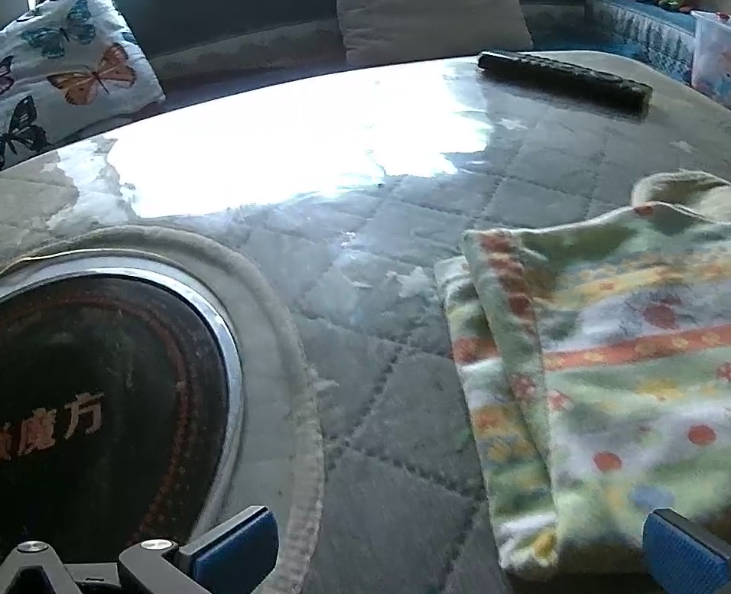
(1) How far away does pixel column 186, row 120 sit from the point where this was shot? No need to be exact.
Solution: Its depth is about 47 cm.
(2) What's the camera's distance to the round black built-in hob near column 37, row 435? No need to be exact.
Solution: Estimated at 22 cm.
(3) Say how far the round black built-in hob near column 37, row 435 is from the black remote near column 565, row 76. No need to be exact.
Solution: Estimated: 49 cm.
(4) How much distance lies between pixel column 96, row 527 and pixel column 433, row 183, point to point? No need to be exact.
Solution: Around 26 cm, point to point.
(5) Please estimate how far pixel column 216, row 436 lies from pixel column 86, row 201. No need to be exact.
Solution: About 25 cm, straight-line.
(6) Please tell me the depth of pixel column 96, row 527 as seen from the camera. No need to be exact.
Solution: Around 18 cm.
